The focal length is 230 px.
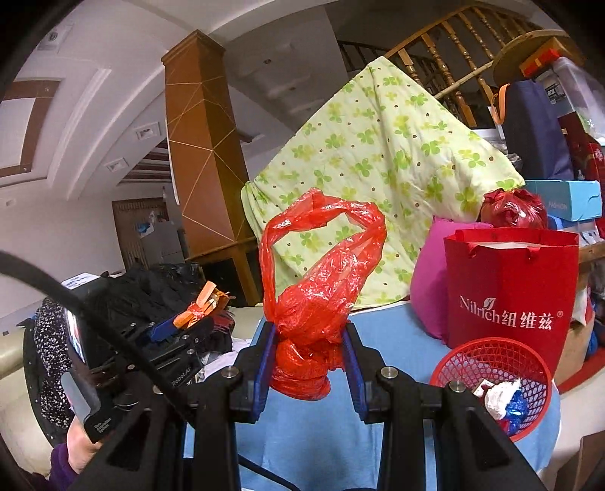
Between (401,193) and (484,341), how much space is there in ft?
2.648

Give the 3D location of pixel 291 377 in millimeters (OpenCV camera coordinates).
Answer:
(-8, 61, 115)

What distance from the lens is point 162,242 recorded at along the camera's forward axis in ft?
12.245

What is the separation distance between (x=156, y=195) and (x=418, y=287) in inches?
195.18

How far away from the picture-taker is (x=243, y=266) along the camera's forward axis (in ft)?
4.305

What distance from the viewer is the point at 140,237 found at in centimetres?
372.9

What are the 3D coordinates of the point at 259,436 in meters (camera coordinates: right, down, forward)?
(-0.113, 0.408, 0.436)

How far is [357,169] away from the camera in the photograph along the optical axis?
46.32 inches

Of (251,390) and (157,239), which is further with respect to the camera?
(157,239)

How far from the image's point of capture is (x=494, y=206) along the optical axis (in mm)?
462

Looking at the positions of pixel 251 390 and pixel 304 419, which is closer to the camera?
pixel 251 390

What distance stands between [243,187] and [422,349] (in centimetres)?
134.9

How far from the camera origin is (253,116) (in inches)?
120.47

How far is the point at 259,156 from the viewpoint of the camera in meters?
4.234

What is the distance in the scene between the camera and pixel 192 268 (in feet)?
4.220

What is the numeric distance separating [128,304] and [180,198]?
0.805 m

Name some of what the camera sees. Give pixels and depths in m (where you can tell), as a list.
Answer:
- basket [529, 427]
- crumpled red plastic bag [318, 302]: 0.116 m

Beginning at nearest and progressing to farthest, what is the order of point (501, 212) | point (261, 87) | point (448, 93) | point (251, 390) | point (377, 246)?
point (251, 390) < point (377, 246) < point (501, 212) < point (448, 93) < point (261, 87)
